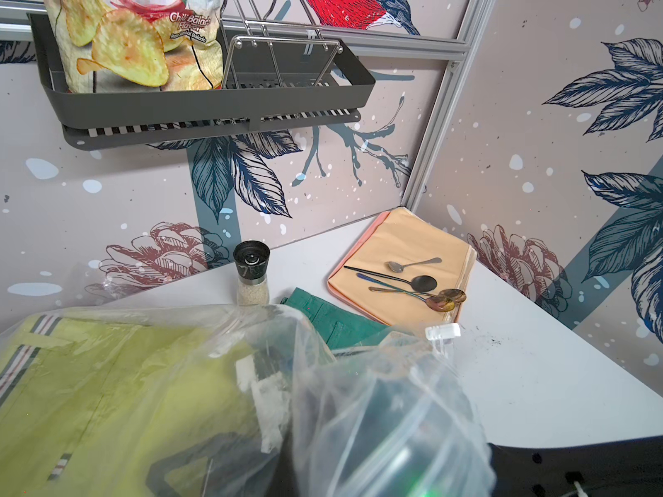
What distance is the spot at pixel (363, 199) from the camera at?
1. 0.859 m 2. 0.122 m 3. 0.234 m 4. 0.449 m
1

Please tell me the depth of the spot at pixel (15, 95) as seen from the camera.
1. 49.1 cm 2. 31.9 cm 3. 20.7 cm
2

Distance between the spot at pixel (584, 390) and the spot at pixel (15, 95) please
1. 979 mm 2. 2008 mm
1

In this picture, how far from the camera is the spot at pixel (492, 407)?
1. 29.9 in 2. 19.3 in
2

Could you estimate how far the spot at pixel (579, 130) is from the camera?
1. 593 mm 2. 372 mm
1

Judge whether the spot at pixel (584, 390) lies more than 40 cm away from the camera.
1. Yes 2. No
1

